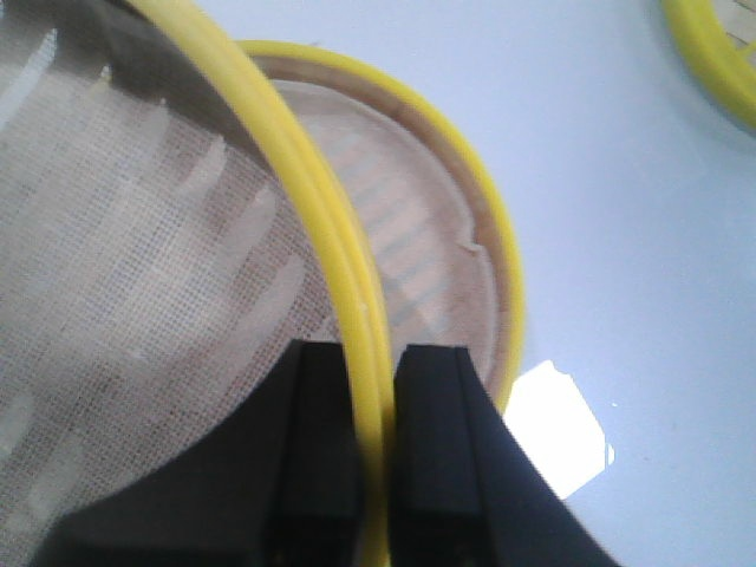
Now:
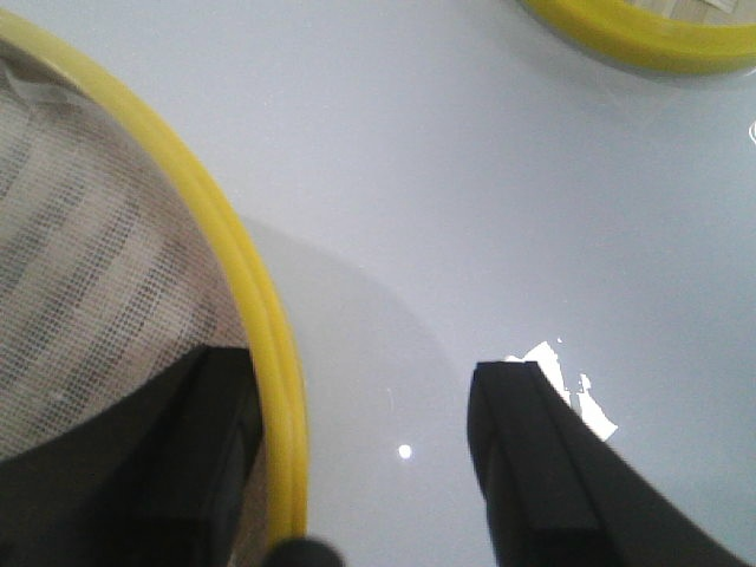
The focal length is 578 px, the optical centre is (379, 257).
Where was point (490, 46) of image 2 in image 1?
[659, 98]
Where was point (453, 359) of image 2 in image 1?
[602, 337]
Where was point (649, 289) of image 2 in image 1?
out of view
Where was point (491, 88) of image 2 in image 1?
[656, 130]
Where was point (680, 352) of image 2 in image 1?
out of view
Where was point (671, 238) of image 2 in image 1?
out of view
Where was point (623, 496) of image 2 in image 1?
on the gripper
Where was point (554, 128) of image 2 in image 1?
[700, 171]
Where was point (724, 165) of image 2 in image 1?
out of view
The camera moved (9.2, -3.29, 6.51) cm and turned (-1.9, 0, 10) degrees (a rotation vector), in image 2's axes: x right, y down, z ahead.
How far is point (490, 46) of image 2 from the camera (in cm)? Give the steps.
Same point in image 1: (659, 98)
Lens distortion: small
Without the rotation = (659, 98) rotated by (1.9, 0, -10) degrees = (628, 30)
Shift in x = 628 - 490 = 138 px
Pixels from centre = 628 - 379 = 249 px
Depth = (focal length * move right - pixels from centre * move ahead) / shift = (578 * 9.2 - 249 * 6.51) / 138 = (5317.6 - 1620.99) / 138 = 3696.61 / 138 = 26.8 cm
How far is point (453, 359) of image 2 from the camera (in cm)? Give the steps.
Same point in image 1: (602, 337)
Lens distortion: small
Without the rotation = (602, 337) rotated by (1.9, 0, -10) degrees = (610, 278)
Shift in x = 610 - 453 = 157 px
Pixels from centre = 610 - 379 = 231 px
Depth = (focal length * move right - pixels from centre * move ahead) / shift = (578 * 9.2 - 231 * 6.51) / 157 = (5317.6 - 1503.81) / 157 = 3813.79 / 157 = 24.3 cm
